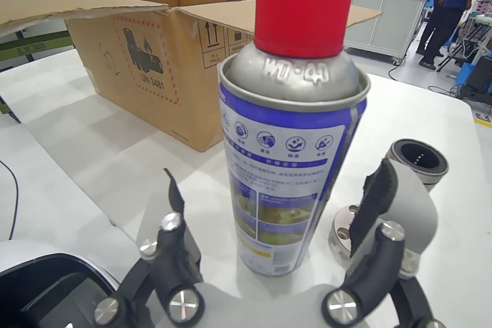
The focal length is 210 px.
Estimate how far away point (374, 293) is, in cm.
6.2
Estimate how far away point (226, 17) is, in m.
0.16
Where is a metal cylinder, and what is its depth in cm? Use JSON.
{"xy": [422, 158], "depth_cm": 21.0}
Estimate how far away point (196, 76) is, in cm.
22.1
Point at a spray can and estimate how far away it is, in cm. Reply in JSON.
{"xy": [292, 94], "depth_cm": 6.6}
